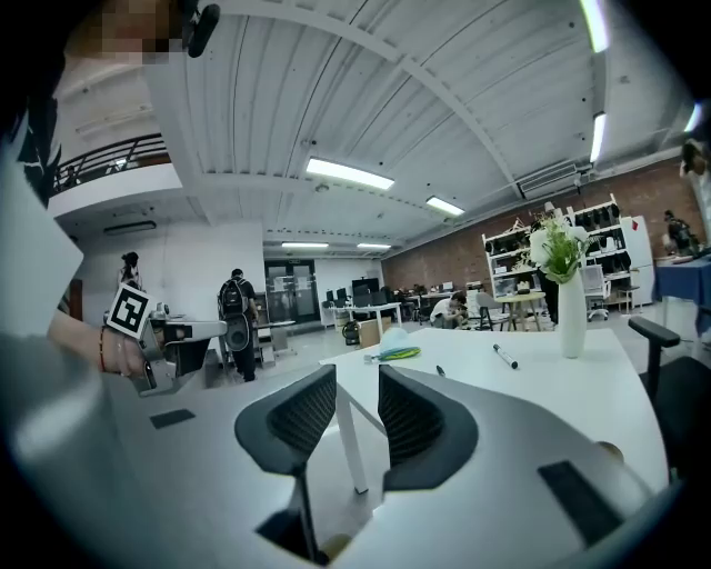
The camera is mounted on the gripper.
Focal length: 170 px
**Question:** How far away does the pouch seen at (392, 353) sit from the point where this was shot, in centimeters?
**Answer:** I'd say 52.9 centimeters.

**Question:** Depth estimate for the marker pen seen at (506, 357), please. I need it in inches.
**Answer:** About 12.8 inches from the camera.

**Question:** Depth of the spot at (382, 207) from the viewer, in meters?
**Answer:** The camera is 3.527 meters from the spot at (382, 207).

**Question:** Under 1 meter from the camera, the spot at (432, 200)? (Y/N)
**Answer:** N

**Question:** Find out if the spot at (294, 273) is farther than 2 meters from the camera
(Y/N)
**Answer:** Y

